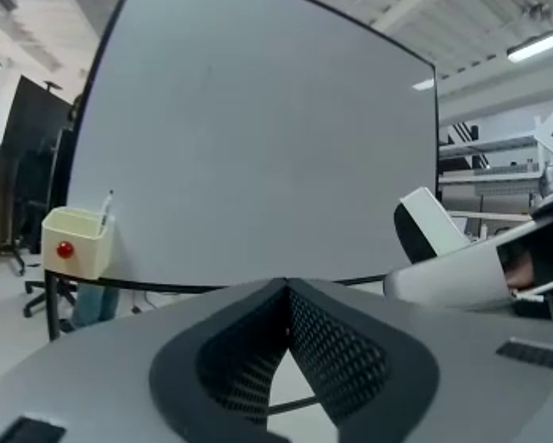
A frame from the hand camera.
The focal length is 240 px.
**Question:** The surface at x=178, y=140 is how far from the camera? Measure in metres. Roughly is fine. Number only.
**Answer:** 0.50

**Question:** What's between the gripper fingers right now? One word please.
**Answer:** Nothing

**Question:** How far into the scene is the surface at x=283, y=207, counting from the camera? Measure in metres. Roughly is fine. Number only.
**Answer:** 0.62

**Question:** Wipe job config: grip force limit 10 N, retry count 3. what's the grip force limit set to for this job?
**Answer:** 10 N

**Question:** Is the whiteboard @ x=247, y=137 set back farther from the camera than the surface at x=283, y=258? (Y/N)
**Answer:** N

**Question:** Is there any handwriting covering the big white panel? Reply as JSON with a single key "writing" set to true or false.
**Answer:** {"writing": false}

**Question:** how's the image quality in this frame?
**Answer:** Soft and a bit grainy

